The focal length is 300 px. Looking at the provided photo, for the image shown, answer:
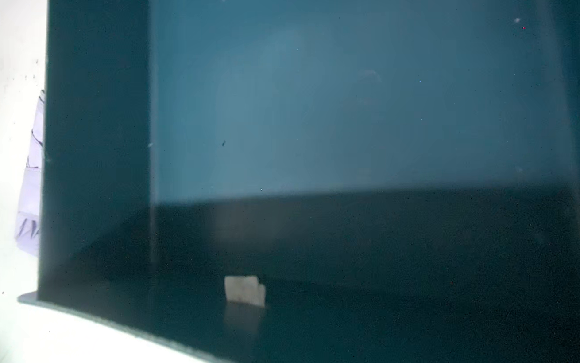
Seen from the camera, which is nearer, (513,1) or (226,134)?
(513,1)

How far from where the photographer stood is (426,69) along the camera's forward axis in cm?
9.9

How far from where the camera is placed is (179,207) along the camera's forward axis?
0.141m

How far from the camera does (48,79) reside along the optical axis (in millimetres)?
111

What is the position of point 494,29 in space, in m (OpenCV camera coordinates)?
(0.058, -0.041, 0.093)

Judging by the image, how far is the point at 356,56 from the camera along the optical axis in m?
0.106

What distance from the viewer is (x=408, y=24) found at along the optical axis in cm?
10.1

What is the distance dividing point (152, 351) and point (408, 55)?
0.603 feet

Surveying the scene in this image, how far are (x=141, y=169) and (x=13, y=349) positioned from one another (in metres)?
0.251

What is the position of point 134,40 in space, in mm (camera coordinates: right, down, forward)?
(-81, -68, 140)

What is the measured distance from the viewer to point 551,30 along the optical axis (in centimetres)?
8.8

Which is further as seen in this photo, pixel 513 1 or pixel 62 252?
pixel 62 252

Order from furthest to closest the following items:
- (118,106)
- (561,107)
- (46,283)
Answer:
(118,106), (46,283), (561,107)

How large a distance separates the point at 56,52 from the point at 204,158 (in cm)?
7.7

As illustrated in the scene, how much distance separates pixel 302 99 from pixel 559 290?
0.287 ft

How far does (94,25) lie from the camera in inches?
4.89

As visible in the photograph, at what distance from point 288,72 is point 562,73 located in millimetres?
78

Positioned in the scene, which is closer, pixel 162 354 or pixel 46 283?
pixel 46 283

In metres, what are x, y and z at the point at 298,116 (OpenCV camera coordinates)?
(0.003, -0.024, 0.115)

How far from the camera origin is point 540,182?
8.9 cm

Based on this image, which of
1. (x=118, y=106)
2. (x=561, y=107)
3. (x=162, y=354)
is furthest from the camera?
(x=162, y=354)

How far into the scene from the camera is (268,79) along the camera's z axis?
0.395 ft
